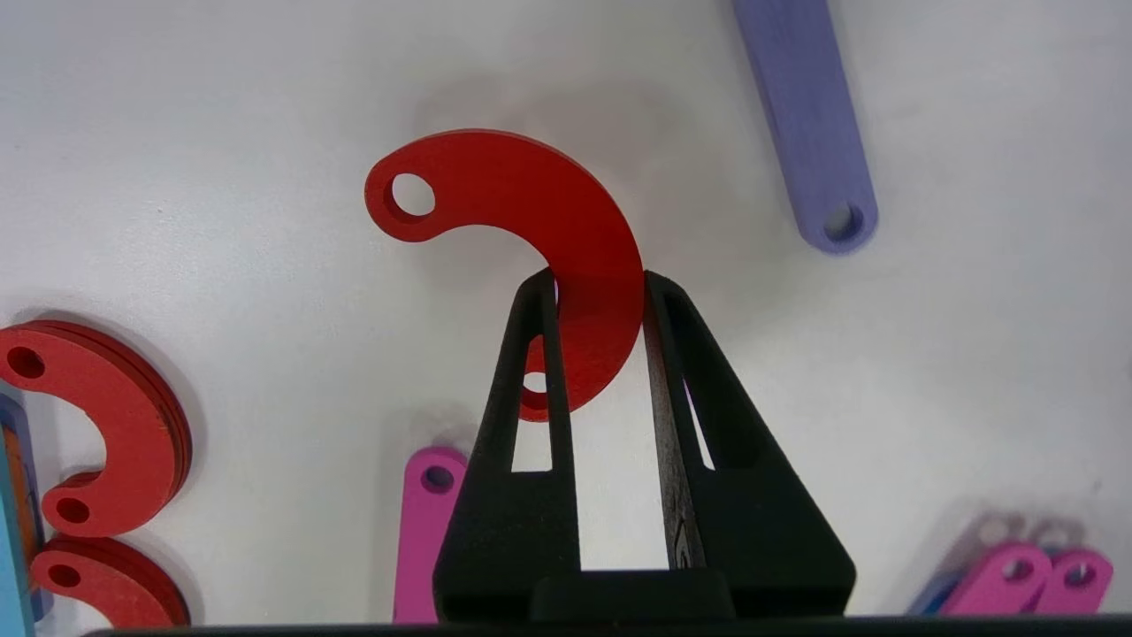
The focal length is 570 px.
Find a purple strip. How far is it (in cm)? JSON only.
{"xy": [808, 125], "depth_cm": 13.5}
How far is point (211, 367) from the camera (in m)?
0.167
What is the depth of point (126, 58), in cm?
14.0
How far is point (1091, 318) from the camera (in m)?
0.159
